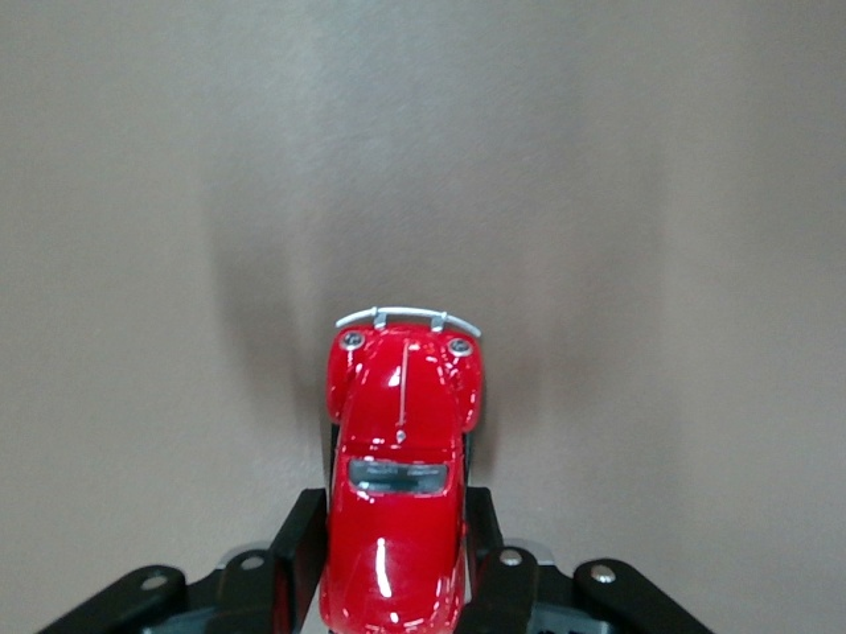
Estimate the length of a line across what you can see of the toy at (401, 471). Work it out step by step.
Physical size ≈ 3.6 cm
Opposite edges: (333, 469), (465, 474)
Size in pixels = sqrt((465 - 333)^2 + (474 - 469)^2) = 132 px
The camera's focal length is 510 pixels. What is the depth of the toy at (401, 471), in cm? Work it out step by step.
Depth = focal length * physical size / size in pixels = 510 * 3.6 / 132 = 13.9 cm
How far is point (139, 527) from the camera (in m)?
0.171
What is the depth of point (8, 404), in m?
0.165
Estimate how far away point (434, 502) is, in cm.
13.6
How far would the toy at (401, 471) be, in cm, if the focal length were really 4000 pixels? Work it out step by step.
Depth = focal length * physical size / size in pixels = 4000 * 3.6 / 132 = 109.1 cm
